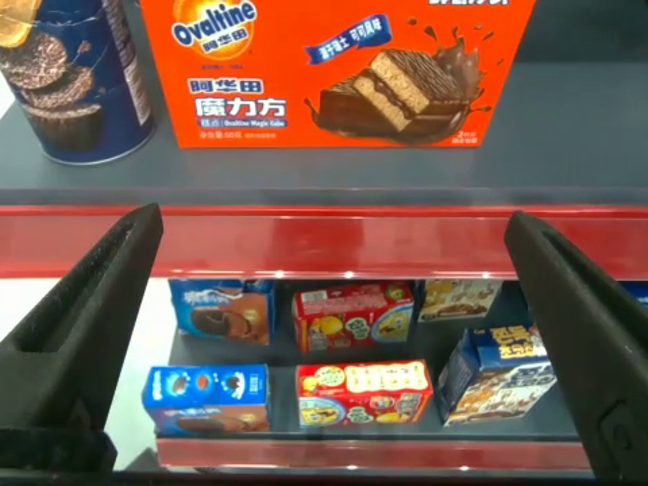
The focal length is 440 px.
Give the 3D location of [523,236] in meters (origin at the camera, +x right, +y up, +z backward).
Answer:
(0.053, 0.002, -0.120)

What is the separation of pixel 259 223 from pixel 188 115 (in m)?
0.072

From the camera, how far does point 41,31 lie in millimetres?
192

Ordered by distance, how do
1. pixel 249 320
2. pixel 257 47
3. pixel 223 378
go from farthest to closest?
pixel 249 320 > pixel 223 378 > pixel 257 47

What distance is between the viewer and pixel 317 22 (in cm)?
20.1

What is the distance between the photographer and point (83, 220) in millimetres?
225

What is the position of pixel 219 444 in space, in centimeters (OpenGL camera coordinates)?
(-12.5, -24.0, -51.3)

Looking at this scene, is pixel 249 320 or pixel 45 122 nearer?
pixel 45 122

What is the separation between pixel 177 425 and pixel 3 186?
36.4cm

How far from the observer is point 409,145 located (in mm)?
253

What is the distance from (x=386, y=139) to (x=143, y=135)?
0.139 m

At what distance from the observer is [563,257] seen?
0.109 m

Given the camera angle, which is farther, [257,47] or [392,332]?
[392,332]

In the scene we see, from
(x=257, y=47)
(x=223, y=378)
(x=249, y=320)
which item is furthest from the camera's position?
(x=249, y=320)

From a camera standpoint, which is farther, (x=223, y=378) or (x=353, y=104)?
(x=223, y=378)

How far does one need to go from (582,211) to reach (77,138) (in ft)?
0.877

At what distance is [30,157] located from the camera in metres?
0.241

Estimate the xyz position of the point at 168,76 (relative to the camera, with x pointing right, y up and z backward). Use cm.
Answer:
(-7.9, 8.5, -21.9)

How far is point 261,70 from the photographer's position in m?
0.217

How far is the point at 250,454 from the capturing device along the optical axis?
0.523m

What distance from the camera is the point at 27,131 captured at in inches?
10.16

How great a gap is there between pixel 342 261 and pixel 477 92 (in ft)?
0.363

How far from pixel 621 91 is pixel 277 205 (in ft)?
0.803
